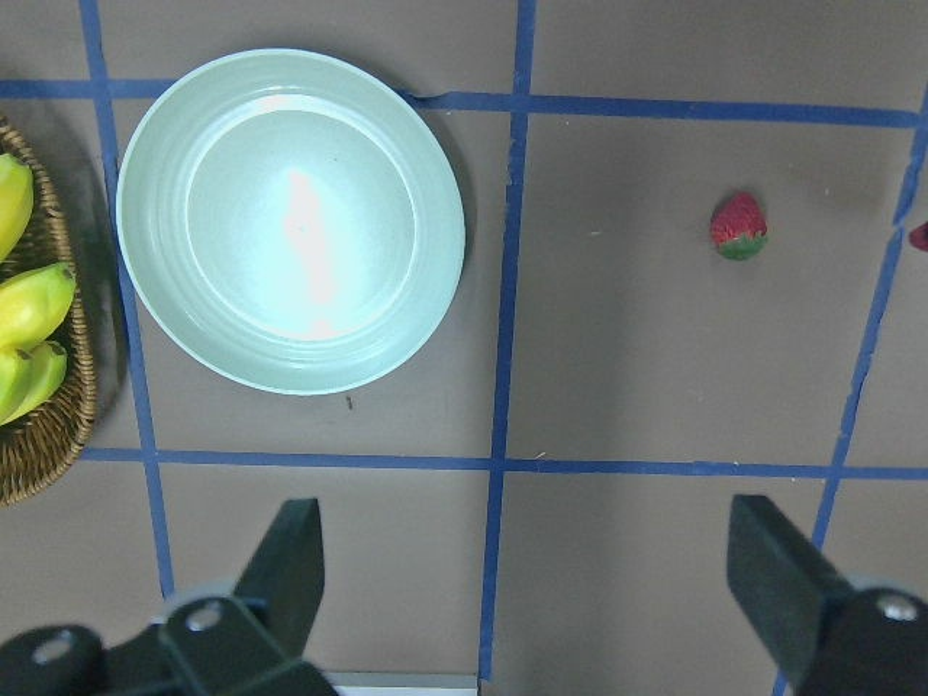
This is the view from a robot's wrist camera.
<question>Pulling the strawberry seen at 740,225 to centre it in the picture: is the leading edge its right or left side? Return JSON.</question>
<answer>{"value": "left"}</answer>
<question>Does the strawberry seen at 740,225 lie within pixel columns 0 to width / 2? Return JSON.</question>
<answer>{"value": "no"}</answer>
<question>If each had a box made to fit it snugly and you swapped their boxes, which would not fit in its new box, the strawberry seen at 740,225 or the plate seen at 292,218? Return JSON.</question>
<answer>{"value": "the plate"}</answer>
